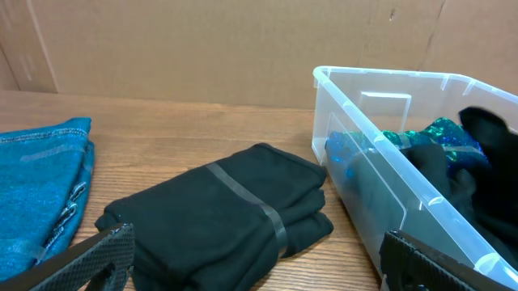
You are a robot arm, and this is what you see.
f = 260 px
Operator: If you covered the half of the photo that does show the part of the blue fabric at pixel 45,153, which half would stay visible, right or left?
Robot: right
Operator: Say the sparkly blue garment at pixel 445,133 is blown leftward. Does it drift toward the middle or the edge of the image?
Robot: the middle
Operator: If the image were rotated 180 degrees, which side would the sparkly blue garment at pixel 445,133 be on, right or left?
Robot: left
